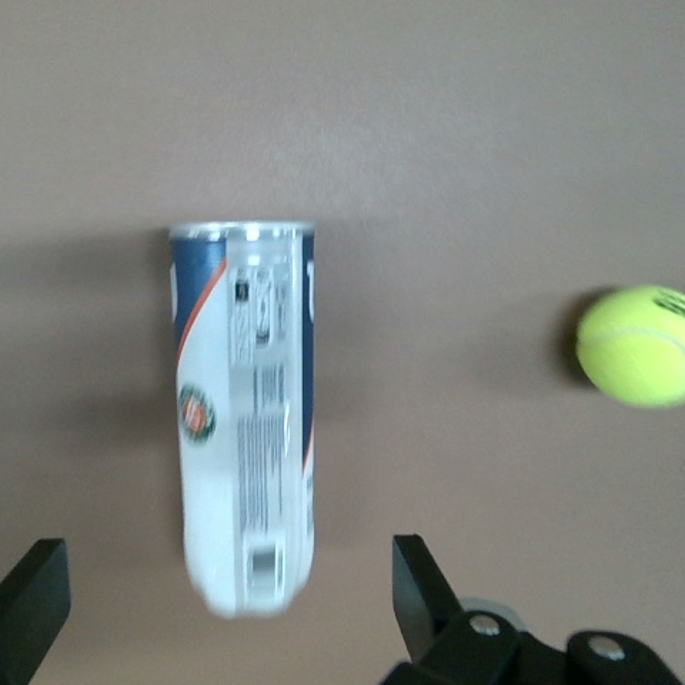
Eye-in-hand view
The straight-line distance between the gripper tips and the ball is 25.0 cm.
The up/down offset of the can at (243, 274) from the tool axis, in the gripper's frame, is 8.1 cm up.
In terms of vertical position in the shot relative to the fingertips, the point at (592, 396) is further up.
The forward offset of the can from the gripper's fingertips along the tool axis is 8.9 cm.
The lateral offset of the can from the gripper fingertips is 0.1 cm to the right.
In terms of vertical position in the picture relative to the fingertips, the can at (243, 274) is further up.
